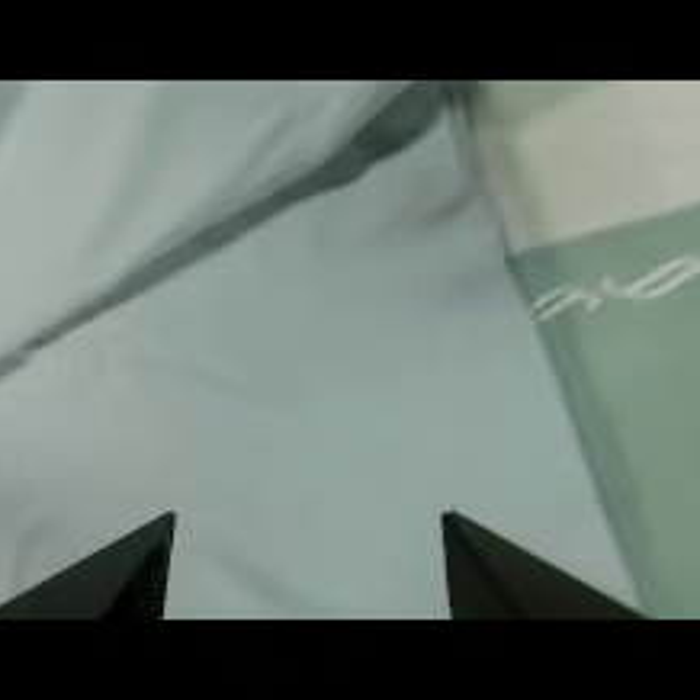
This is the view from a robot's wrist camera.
Q: Along the viewing direction, how far away is the point at x=158, y=306? Tell me briefly.
A: Approximately 34.1 centimetres.
Q: Identify the one closer to the camera: the point at x=630, y=351 or the point at x=126, y=441. Answer in a sentence.
A: It looks like the point at x=630, y=351 is nearer.
Q: depth check: the point at x=216, y=544 beyond the point at x=502, y=194? Write 1 for yes and 0 for no.
A: 1
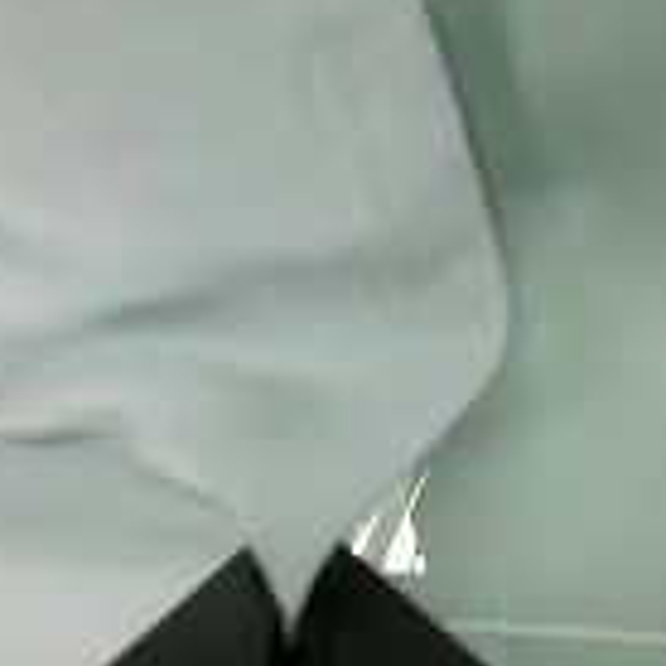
Q: Along the viewing direction, how far away is the point at x=229, y=21? Tell me briefly.
A: Approximately 18.0 centimetres.
Q: Identify the one closer to the camera: the point at x=402, y=7 or the point at x=417, y=639. Answer in a sentence.
A: It looks like the point at x=417, y=639 is nearer.
Q: depth check: the point at x=504, y=152 beyond the point at x=456, y=475? Write 1 for yes and 0 for no.
A: 0
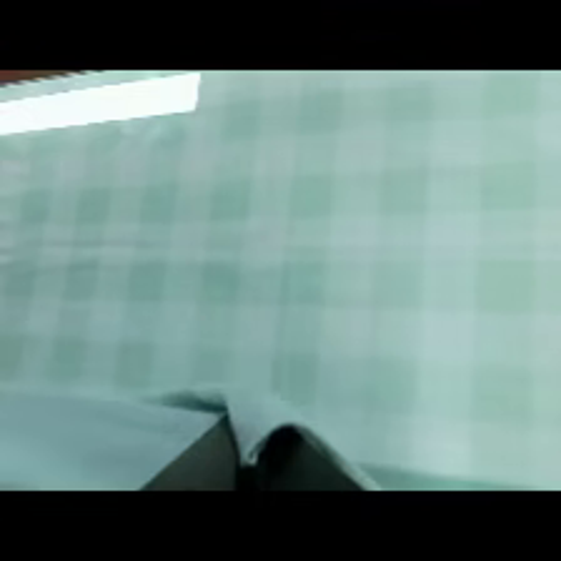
Q: Along the viewing direction, how far away is the point at x=326, y=399? Tell me briefly.
A: Approximately 45.4 centimetres.
Q: Identify the one closer to the camera: the point at x=539, y=364 or the point at x=53, y=239. Answer in a sentence.
A: It looks like the point at x=539, y=364 is nearer.
Q: depth check: the point at x=341, y=374 beyond the point at x=519, y=432? Write 1 for yes and 0 for no.
A: 1
